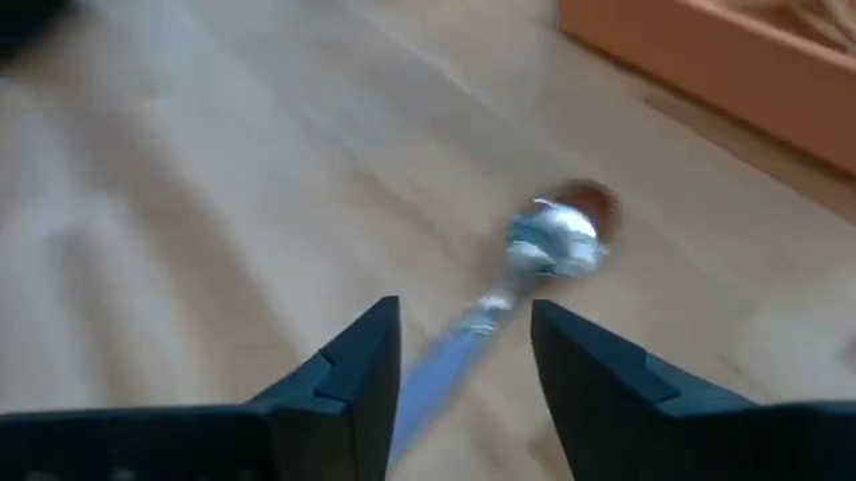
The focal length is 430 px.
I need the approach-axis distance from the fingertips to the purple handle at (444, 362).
Around 36 mm.
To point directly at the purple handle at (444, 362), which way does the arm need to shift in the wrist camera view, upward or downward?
Down.
